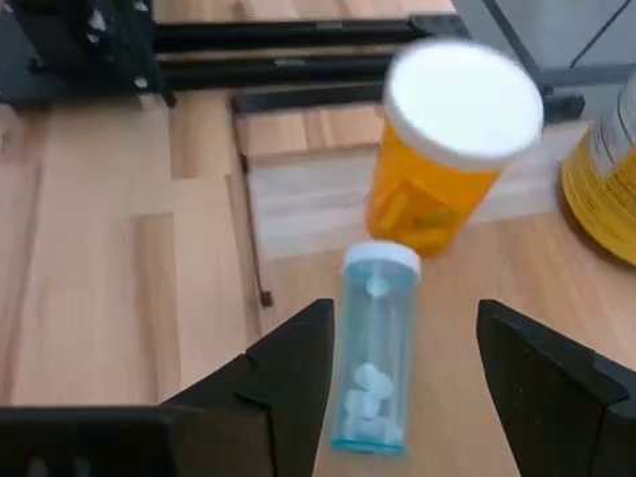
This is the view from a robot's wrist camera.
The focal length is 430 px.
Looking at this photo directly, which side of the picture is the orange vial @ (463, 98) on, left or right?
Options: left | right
right
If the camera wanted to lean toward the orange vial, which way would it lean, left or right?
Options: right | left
right
